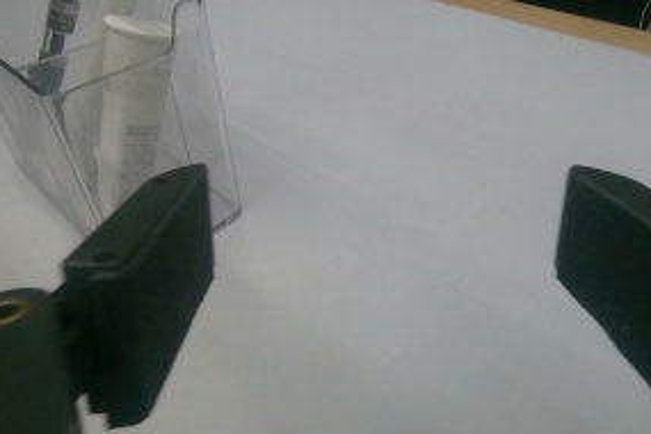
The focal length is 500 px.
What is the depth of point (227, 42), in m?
0.389
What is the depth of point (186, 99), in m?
0.180
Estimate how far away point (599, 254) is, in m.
0.085
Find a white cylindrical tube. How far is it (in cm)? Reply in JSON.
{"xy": [138, 37], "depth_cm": 19.2}
